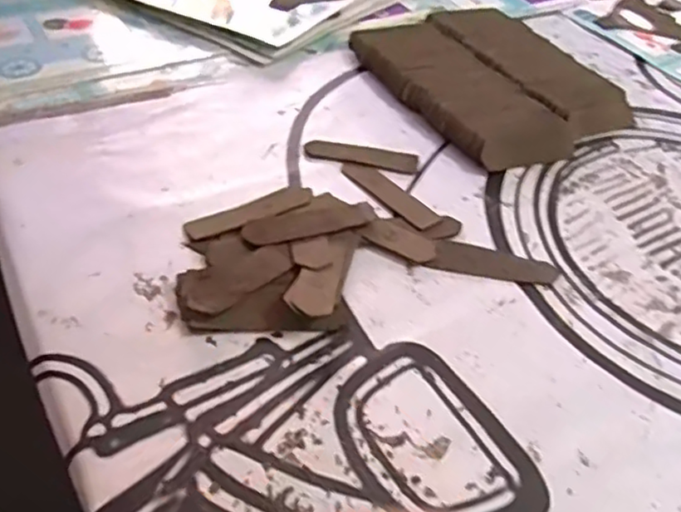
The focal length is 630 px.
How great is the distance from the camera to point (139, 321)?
41.4 cm

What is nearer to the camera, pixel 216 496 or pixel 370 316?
pixel 216 496

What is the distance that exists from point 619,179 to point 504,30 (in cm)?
22.8

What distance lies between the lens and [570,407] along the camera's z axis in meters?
0.39

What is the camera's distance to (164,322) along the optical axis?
414 millimetres

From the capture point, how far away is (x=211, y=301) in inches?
16.25

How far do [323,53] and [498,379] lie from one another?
421 millimetres

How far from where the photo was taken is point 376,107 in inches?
24.34

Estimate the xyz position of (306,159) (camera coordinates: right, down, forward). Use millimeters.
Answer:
(-30, -84, 547)

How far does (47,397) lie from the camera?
37.3 centimetres

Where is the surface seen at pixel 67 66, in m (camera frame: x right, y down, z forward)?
(-0.265, -0.185, 0.613)

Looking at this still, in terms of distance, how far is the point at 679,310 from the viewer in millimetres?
458

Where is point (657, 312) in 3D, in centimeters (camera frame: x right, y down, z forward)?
(22.9, 4.1, 45.5)

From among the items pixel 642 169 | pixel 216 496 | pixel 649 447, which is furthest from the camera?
pixel 642 169

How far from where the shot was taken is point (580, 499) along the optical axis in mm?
352

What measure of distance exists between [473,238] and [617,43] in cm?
42.3

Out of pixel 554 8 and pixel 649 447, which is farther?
pixel 554 8

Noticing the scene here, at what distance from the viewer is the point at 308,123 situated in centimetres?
58.6

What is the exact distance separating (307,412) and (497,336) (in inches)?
5.58

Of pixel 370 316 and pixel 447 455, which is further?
pixel 370 316

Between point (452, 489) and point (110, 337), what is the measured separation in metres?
0.23

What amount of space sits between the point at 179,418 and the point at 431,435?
5.80 inches

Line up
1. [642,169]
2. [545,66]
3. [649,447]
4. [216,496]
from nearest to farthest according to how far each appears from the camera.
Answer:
[216,496], [649,447], [642,169], [545,66]
